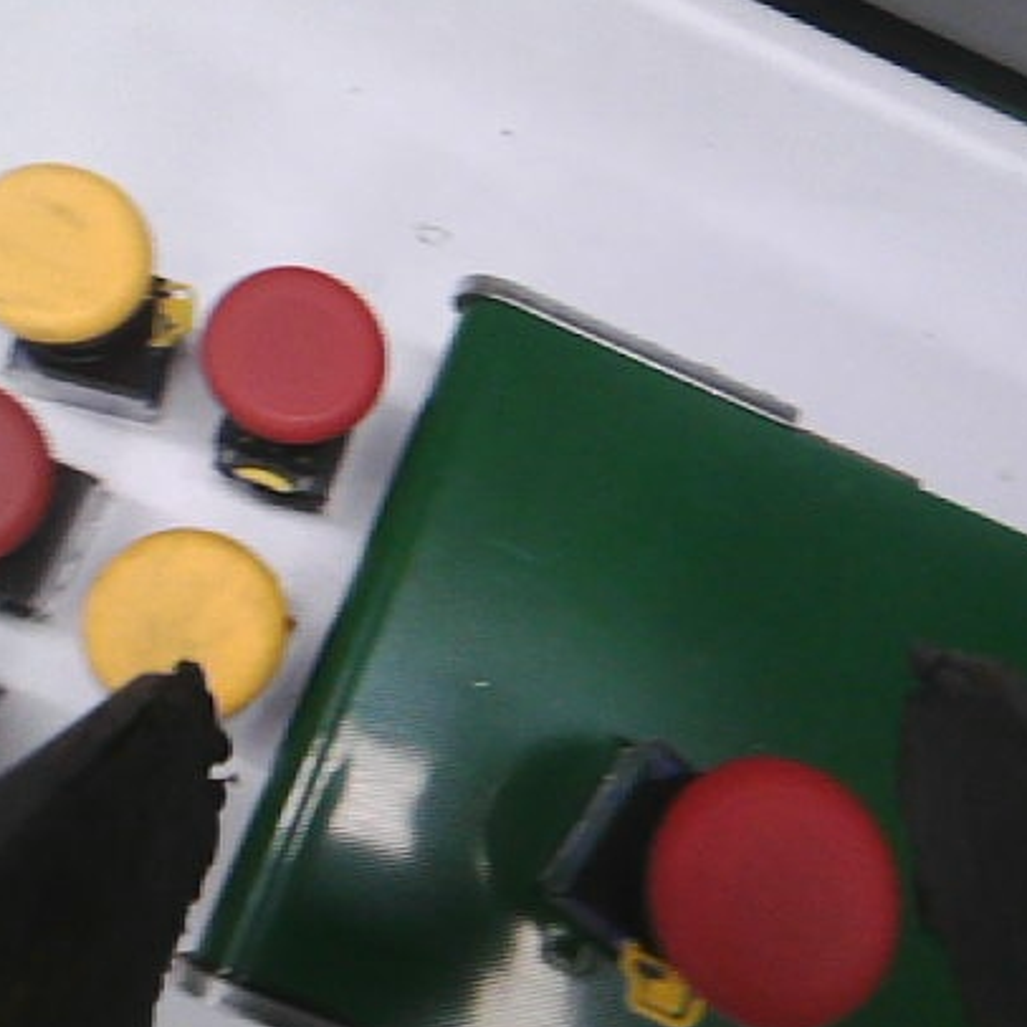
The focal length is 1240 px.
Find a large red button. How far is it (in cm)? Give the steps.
Position in the image: (772, 876)
Edge pixels: (690, 980), (863, 806)
Size in the image = sqrt((863 - 690)^2 + (980 - 806)^2) = 245 px
Actual size ≈ 3.5 cm
Depth = focal length * actual size / size in the image = 1240 * 3.5 / 245 = 17.7 cm
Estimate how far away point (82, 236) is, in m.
0.25
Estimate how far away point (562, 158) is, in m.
0.36
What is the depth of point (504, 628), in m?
0.26
